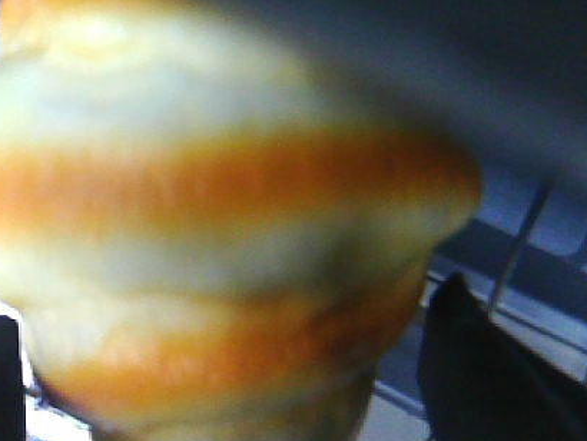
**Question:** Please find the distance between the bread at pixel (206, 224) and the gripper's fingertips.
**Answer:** Approx. 4.0 cm.

